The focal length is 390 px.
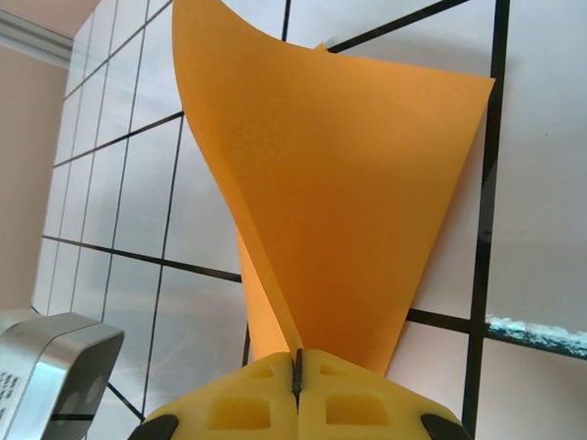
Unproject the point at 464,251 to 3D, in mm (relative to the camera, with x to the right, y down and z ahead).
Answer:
(49, 9, 111)

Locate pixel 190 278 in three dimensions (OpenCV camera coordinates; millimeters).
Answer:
(-59, 33, 222)

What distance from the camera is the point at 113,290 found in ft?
1.015

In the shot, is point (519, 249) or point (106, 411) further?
point (106, 411)

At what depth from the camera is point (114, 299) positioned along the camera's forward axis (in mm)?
307

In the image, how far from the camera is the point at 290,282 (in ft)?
0.406

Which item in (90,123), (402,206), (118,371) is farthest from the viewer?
(90,123)

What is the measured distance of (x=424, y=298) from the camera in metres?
0.117

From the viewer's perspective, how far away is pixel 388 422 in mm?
63

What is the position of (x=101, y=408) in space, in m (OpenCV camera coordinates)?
(-0.150, 0.148, 0.296)

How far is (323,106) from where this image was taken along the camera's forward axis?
0.138 meters

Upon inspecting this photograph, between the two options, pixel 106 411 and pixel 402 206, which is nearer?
pixel 402 206

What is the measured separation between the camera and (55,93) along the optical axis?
2.124 feet

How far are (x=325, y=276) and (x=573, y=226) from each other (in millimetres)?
68

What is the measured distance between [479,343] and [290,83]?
102mm

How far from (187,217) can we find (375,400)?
0.615 ft

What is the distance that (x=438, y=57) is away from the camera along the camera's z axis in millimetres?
126

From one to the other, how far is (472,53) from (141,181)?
25.0cm

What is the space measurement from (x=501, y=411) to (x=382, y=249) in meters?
0.054

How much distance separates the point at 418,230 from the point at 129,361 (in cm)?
23.5

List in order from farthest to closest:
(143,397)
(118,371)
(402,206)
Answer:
1. (118,371)
2. (143,397)
3. (402,206)

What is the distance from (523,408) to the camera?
0.094m

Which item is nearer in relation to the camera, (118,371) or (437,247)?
(437,247)
